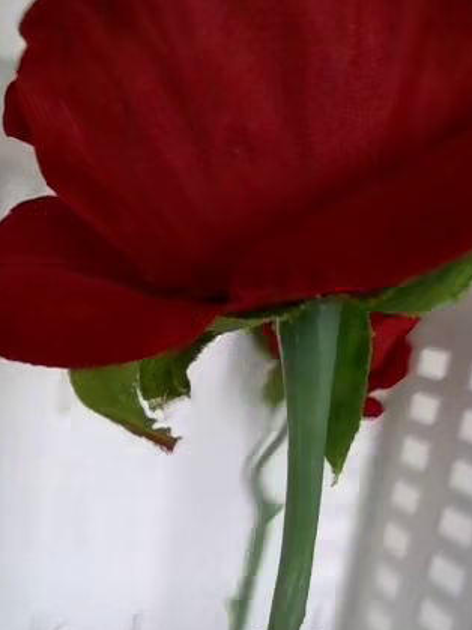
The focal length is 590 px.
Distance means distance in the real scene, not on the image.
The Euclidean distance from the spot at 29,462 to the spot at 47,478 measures 0.012 meters.
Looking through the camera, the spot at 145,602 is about 0.299 meters away.
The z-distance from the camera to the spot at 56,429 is 0.279 meters.
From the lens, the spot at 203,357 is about 0.298 meters away.
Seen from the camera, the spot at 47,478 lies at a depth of 0.280 meters.
